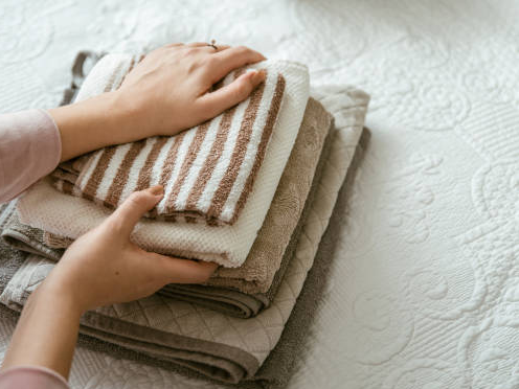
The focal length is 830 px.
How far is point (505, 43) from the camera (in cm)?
107.3
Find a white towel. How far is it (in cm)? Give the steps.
Position in the image: (182, 233)
Endpoints: (21, 221), (289, 154)
Size in pixels = sqrt((289 - 21)^2 + (221 - 154)^2) = 276 px
Physical size ≈ 27.4 cm
Depth = focal length * physical size / size in pixels = 830 * 27.4 / 276 = 82.4 cm
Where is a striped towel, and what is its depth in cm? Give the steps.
Position in the image: (184, 159)
Endpoints: (57, 188), (270, 134)
Size in pixels = sqrt((270 - 57)^2 + (188 - 134)^2) = 220 px
Physical size ≈ 21.7 cm
Depth = focal length * physical size / size in pixels = 830 * 21.7 / 220 = 81.9 cm
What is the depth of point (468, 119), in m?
1.000
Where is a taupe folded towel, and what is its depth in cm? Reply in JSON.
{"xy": [163, 358], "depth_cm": 84.3}
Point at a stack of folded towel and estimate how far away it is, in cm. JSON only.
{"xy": [202, 214], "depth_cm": 78.3}
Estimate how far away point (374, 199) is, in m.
0.948
